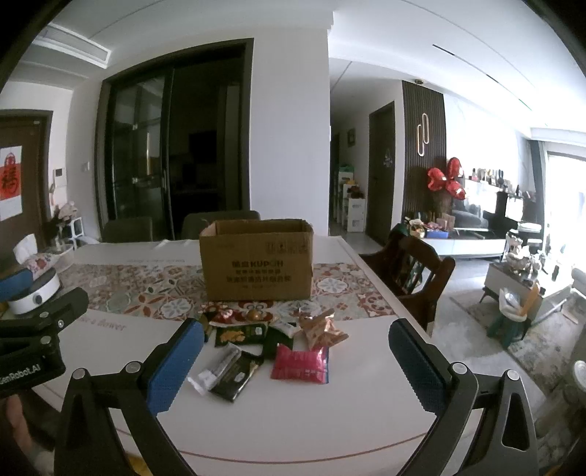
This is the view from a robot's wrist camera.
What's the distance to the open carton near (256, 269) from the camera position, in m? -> 0.45 meters.
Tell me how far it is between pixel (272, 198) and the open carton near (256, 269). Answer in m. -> 1.28 meters.
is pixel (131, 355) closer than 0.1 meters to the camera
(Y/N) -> N.
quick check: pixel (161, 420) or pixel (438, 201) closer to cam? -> Pixel (161, 420).
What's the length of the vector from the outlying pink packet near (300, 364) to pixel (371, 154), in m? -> 3.77 meters.
